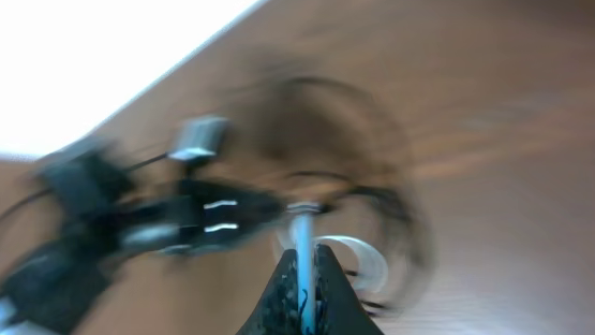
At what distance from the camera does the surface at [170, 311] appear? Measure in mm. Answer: Roughly 596 millimeters.
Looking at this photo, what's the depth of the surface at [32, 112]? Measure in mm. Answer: It's 749 millimeters away.
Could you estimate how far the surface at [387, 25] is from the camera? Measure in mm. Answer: I'd say 413 millimeters.
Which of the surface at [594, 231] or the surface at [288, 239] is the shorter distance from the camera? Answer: It's the surface at [594, 231].
